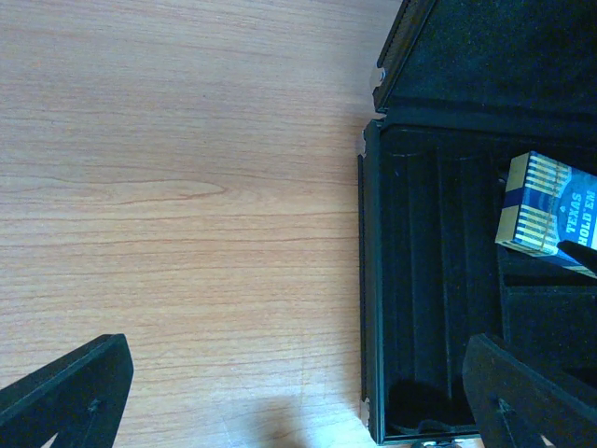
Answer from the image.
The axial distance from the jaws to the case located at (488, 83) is 178 millimeters.
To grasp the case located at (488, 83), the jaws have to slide right.
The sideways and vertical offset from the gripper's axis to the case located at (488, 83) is 122 millimeters right and 57 millimeters up.
